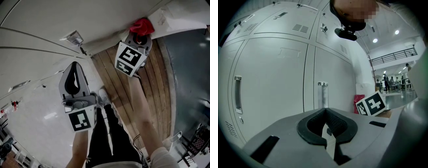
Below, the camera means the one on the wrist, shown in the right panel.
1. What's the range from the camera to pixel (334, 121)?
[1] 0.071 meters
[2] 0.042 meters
[1]
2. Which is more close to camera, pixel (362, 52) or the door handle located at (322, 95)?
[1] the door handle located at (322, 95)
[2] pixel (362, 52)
[1]
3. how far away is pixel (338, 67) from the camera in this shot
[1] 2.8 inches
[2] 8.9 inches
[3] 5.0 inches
[2]
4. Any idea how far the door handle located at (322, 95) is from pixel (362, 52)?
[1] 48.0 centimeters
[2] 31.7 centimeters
[1]
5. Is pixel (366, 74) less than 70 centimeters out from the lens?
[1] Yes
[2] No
[1]
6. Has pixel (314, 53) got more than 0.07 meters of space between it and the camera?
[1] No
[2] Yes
[2]
